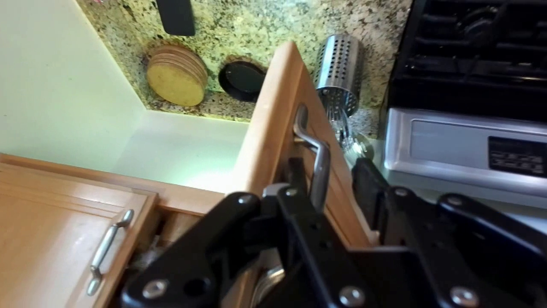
Given the surface at x=499, y=131 and the surface at x=476, y=235, the farther one from the lens is the surface at x=499, y=131.
From the lens, the surface at x=336, y=254 is about 8.4 cm away.
From the viewpoint of this photo, the surface at x=10, y=279 is 47.4 cm away.
